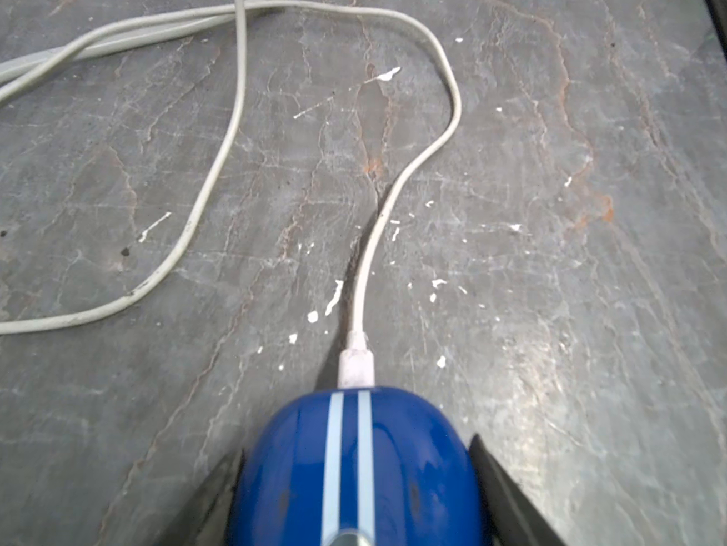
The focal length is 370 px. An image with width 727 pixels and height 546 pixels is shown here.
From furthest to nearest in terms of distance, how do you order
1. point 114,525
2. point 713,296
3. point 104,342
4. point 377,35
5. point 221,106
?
point 377,35
point 221,106
point 713,296
point 104,342
point 114,525

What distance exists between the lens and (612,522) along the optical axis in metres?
0.108

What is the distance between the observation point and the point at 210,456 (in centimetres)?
10.6

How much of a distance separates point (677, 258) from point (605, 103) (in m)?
0.089

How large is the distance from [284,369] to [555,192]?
133 mm

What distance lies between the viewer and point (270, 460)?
7.5cm

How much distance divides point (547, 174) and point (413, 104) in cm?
7.0

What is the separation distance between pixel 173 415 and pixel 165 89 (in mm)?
144

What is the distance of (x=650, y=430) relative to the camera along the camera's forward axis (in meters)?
0.121

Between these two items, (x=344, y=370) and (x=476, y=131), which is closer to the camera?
(x=344, y=370)

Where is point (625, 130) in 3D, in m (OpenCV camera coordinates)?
(0.131, -0.067, 0.187)

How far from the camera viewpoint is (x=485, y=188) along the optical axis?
16.2 centimetres

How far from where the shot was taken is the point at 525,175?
167 mm

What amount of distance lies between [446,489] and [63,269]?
0.139 m

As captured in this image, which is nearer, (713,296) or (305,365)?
(305,365)

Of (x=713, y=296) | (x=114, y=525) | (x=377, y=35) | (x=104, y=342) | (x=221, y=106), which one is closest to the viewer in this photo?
(x=114, y=525)

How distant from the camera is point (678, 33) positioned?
23.5 centimetres

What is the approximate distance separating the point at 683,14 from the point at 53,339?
15.16 inches

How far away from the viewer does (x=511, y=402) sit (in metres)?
0.121

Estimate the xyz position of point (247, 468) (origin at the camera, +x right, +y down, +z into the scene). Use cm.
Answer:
(-2.4, 3.8, 8.0)

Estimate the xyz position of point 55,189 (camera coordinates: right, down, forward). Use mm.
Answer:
(-122, -31, 143)

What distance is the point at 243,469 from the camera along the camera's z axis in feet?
0.266

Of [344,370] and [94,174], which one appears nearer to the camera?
[344,370]
